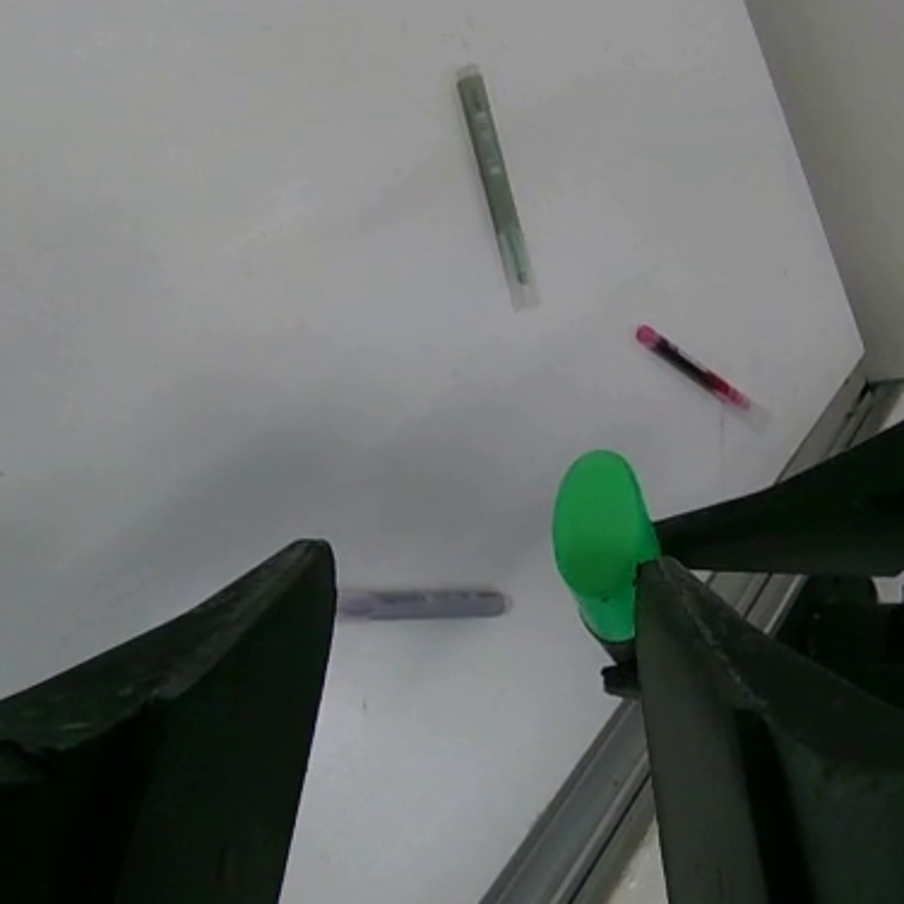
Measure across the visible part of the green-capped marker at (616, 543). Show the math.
Real size: about 1.7 cm
Edges: (559, 563), (653, 532)
Size in the image = sqrt((653 - 559)^2 + (563 - 532)^2) = 99 px
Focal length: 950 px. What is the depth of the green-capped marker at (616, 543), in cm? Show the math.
Distance from the camera = focal length * real size / size in the image = 950 * 1.7 / 99 = 16.3 cm
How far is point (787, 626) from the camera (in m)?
0.602
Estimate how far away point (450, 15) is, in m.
0.453
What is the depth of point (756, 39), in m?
0.688
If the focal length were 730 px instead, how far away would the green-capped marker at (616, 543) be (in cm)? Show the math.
Distance from the camera = focal length * real size / size in the image = 730 * 1.7 / 99 = 12.5 cm
